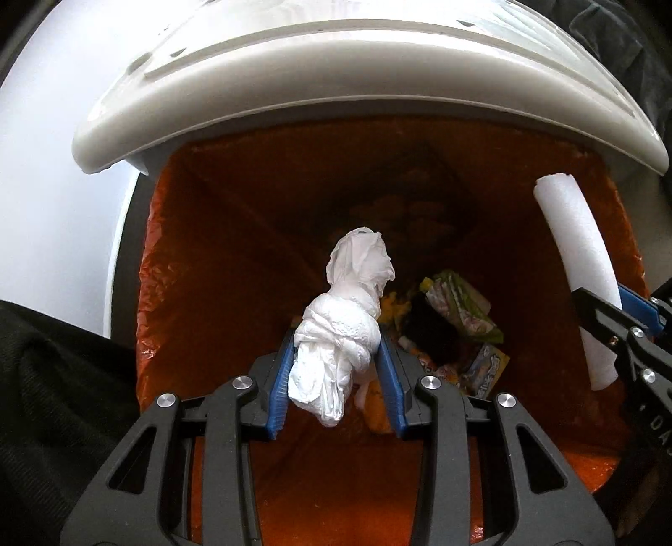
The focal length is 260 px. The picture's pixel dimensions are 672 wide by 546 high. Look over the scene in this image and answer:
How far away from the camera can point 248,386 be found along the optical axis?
2.69 inches

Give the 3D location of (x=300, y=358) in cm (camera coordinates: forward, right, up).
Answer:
(8.8, -1.4, -3.0)

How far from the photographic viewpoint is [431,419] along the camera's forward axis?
60 millimetres

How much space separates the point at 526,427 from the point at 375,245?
0.296 feet

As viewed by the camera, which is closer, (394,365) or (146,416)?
(146,416)

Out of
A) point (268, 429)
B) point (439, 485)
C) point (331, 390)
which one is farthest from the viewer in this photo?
point (331, 390)

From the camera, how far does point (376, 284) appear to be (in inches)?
4.10

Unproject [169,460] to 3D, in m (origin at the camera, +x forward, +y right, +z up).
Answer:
(0.040, -0.041, -0.045)

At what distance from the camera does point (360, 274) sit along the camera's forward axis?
0.10m

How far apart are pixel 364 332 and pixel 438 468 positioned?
5.3 centimetres

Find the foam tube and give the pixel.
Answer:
(579, 261)

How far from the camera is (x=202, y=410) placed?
6.2cm

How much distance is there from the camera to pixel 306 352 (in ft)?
0.29

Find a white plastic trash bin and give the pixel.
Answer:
(364, 70)

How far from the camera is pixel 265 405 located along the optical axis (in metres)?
0.07

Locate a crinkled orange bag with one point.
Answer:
[176, 269]

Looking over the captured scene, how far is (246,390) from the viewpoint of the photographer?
0.07 m

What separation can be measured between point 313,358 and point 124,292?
1.700 feet

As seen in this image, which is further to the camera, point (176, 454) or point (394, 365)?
point (394, 365)

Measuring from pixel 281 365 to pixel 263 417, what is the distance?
2.4 centimetres
